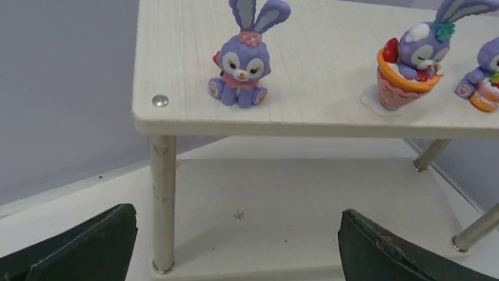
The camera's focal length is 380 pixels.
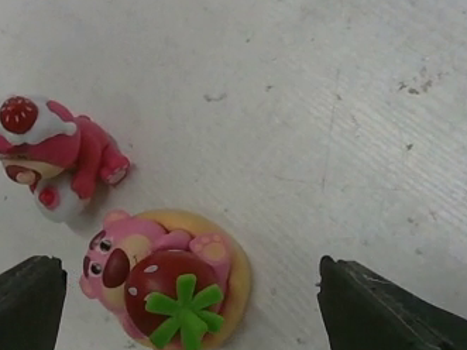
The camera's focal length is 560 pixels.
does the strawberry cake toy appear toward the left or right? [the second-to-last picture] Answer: right
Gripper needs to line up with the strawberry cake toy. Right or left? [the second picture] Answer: left
